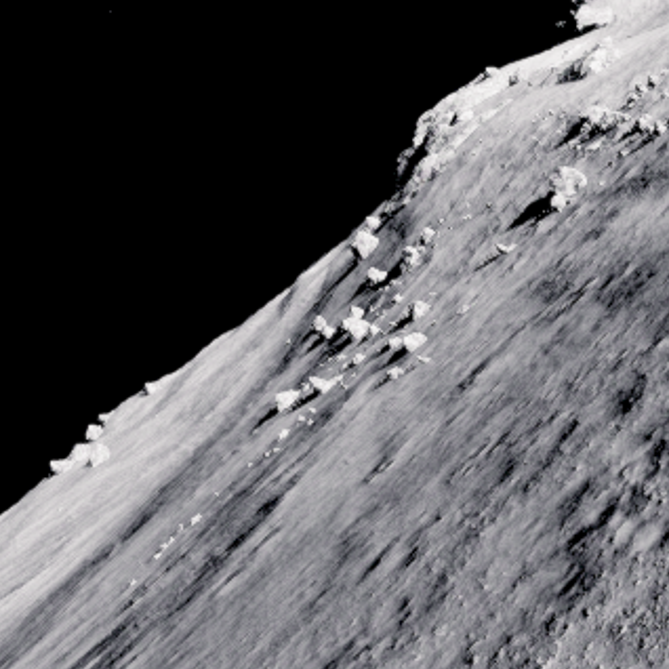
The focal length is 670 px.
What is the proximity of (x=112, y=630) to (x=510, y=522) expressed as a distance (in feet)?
55.4

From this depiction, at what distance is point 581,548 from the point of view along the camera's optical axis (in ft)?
30.5

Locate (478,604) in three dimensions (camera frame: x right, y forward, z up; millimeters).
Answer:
(1663, 9721, -3235)

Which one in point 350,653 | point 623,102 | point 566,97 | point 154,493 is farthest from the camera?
point 566,97

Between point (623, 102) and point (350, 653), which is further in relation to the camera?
point (623, 102)

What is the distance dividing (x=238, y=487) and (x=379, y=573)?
19063 mm

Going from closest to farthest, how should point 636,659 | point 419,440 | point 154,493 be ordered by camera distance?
point 636,659 → point 419,440 → point 154,493

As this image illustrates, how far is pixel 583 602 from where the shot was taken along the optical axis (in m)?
8.38

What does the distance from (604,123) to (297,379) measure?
1123 inches

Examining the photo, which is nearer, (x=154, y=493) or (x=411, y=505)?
(x=411, y=505)

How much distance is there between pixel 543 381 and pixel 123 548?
3426 cm

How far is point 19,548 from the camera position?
78168 mm

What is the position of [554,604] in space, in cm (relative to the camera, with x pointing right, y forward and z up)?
(228, 869, -283)

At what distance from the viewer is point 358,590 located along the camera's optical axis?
12596 mm

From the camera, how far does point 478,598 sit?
986cm

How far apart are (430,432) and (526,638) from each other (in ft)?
31.4

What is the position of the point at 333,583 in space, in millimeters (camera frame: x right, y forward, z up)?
(-179, 13609, -4379)

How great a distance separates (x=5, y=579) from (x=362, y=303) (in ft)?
144

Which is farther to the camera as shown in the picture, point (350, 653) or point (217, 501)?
point (217, 501)

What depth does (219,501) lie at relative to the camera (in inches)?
1215

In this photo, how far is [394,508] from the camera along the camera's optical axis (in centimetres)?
1497

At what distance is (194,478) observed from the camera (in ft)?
156

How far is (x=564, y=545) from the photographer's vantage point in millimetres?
9583
